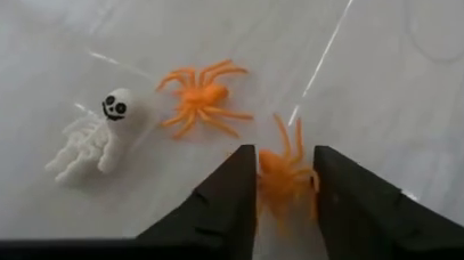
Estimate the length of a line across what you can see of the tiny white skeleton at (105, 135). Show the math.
Real size ≈ 2.8 cm
Edge pixels: (59, 171), (132, 115)
Size in the image = sqrt((132 - 59)^2 + (171 - 115)^2) = 92 px
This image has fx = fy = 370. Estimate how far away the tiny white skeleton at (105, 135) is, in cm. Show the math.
Distance = focal length * real size / size in the image = 370 * 2.8 / 92 = 11.3 cm
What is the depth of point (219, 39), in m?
0.130
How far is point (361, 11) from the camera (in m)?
0.125
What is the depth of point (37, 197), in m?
0.119
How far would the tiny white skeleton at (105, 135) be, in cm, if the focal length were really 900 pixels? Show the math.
Distance = focal length * real size / size in the image = 900 * 2.8 / 92 = 27.4 cm
